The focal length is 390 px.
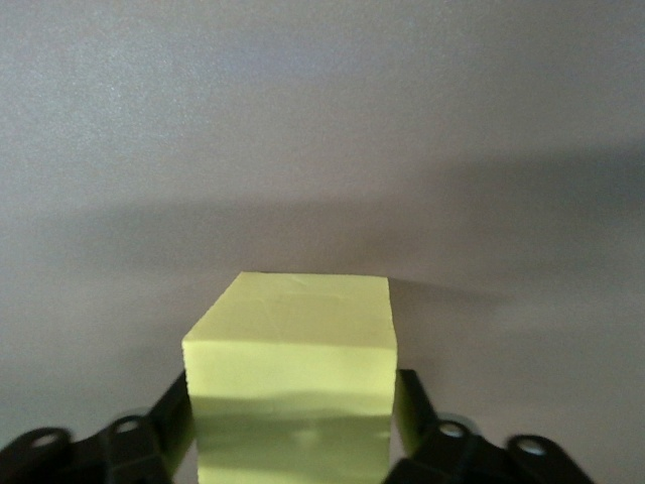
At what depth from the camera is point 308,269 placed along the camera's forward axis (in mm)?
167

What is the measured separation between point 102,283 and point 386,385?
0.455 feet

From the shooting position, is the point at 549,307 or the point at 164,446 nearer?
the point at 164,446

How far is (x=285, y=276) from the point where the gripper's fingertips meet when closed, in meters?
0.05

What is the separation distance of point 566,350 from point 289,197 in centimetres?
13.5

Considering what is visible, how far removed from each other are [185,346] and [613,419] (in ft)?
0.61

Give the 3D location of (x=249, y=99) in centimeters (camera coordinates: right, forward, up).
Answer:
(-2.9, 15.0, 5.6)

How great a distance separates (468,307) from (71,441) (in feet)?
0.48

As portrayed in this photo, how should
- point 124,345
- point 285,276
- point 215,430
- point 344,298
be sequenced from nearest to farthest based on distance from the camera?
point 215,430 → point 344,298 → point 285,276 → point 124,345

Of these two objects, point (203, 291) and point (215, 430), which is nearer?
point (215, 430)

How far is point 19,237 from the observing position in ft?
0.58

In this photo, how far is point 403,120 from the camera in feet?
0.48

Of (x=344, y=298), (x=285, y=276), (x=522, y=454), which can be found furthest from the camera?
(x=285, y=276)

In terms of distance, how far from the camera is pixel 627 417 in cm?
17.3

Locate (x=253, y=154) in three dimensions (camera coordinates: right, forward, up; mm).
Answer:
(-29, 155, 36)

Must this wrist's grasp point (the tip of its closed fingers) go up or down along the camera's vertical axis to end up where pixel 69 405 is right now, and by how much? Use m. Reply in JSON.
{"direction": "down", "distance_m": 0.020}

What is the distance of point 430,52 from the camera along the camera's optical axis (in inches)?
5.48

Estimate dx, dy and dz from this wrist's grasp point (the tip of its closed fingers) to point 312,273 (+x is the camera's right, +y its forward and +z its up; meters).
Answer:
(0.005, 0.003, 0.051)

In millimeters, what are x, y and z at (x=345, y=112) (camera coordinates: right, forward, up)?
(7, 148, 51)

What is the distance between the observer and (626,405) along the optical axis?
6.74 inches

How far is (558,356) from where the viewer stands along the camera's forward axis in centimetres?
16.8

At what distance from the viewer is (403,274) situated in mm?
164

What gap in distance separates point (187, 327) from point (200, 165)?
7.5 centimetres

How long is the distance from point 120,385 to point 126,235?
0.08m

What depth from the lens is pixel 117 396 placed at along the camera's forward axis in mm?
196

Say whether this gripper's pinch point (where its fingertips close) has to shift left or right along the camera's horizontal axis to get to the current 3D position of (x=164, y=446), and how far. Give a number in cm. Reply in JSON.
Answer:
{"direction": "left", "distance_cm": 3.8}

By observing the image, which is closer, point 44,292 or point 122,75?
point 122,75
